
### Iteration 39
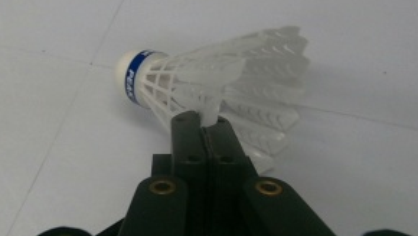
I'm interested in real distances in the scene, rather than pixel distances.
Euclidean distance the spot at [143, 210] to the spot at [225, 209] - 2.4cm.
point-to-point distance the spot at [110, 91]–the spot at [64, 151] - 3.9cm.

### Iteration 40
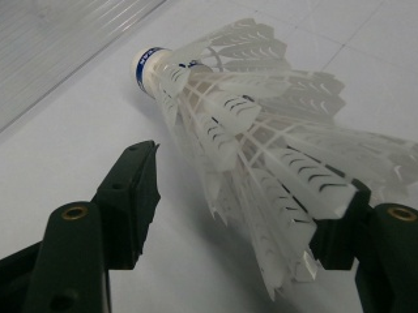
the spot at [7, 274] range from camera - 6.1cm.
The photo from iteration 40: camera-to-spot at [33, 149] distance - 15.7cm.
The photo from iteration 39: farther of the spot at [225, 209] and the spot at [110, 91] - The spot at [110, 91].
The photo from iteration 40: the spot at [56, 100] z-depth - 17.2cm.
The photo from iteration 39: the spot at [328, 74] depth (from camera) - 15.2cm.
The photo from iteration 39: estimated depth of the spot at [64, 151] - 14.7cm.
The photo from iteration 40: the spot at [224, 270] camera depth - 11.4cm.
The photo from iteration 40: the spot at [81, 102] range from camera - 16.9cm.
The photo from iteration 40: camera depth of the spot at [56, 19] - 21.1cm.
